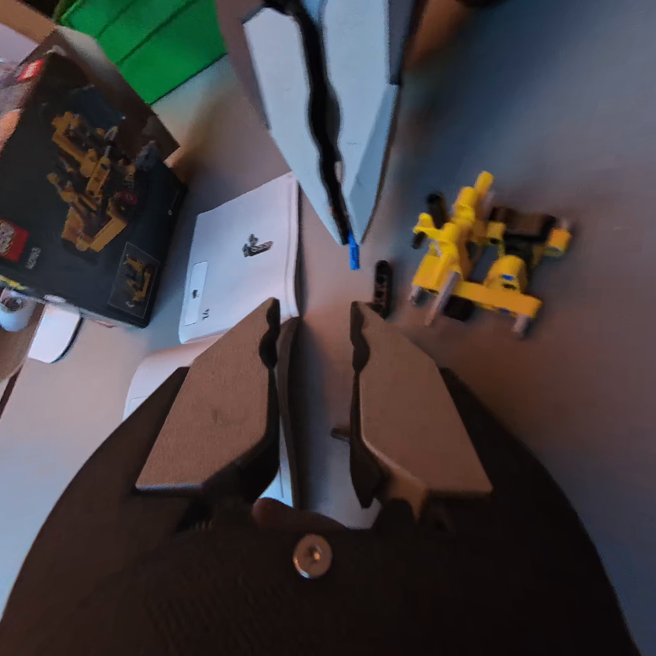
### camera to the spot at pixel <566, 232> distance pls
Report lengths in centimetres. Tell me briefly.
Estimated at 13.9 centimetres.

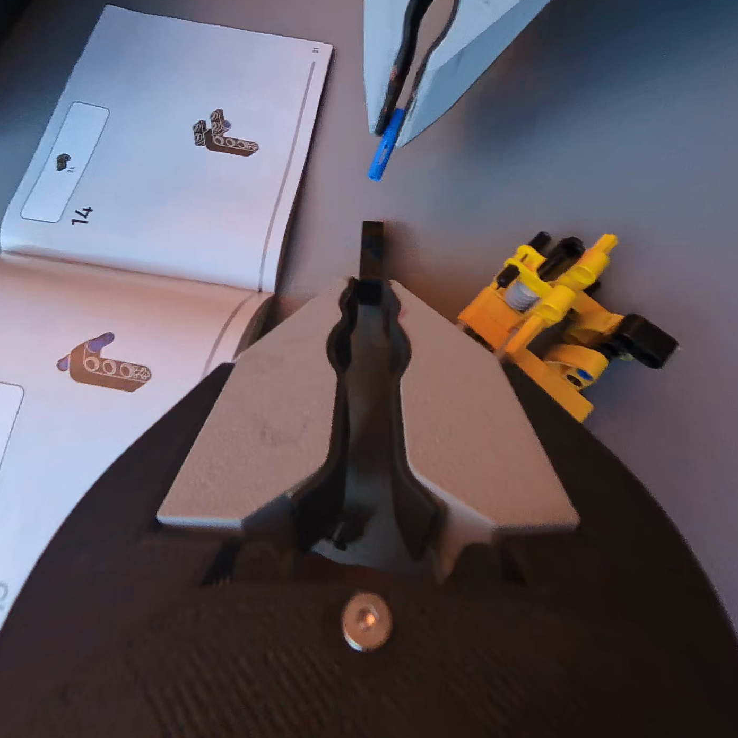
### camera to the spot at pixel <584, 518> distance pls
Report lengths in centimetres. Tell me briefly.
Estimated at 6.7 centimetres.

